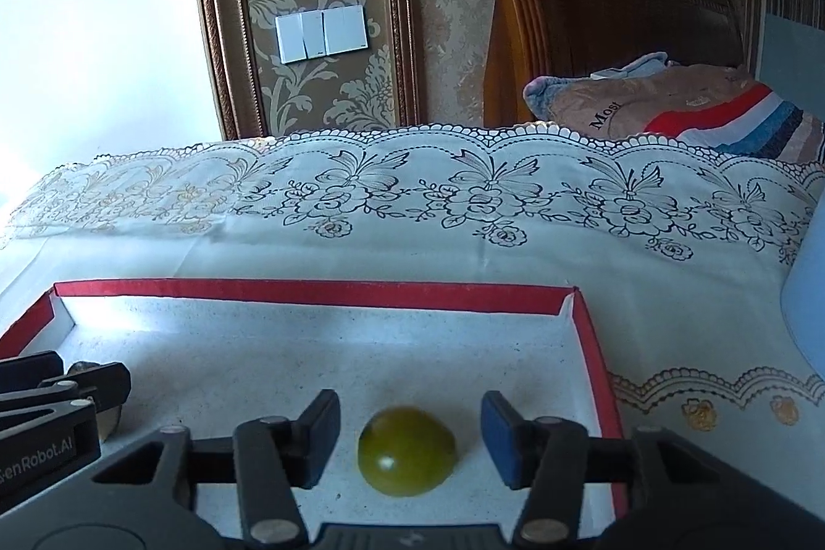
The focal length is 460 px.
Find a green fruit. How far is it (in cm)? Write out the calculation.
Position in the image: (407, 451)
Opposite edges: (370, 418), (438, 486)
Size in the image = sqrt((438 - 370)**2 + (486 - 418)**2) = 96 px
Physical size ~ 3.3 cm
Distance = focal length * physical size / size in the image = 460 * 3.3 / 96 = 15.8 cm
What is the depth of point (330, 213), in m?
0.346
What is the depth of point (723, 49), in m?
1.524
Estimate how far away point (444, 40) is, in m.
0.937
